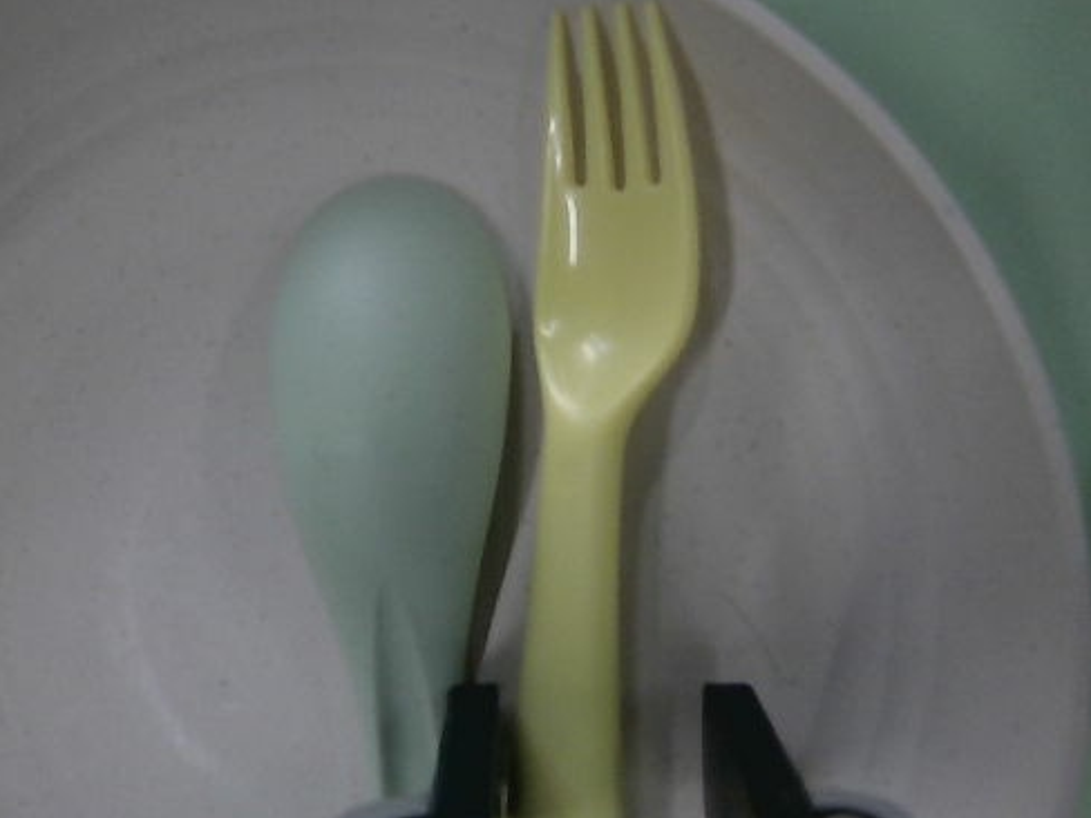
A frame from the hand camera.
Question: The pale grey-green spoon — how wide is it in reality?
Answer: 3.1 cm.

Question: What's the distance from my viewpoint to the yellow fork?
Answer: 14.8 cm.

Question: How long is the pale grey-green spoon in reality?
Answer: 8.6 cm.

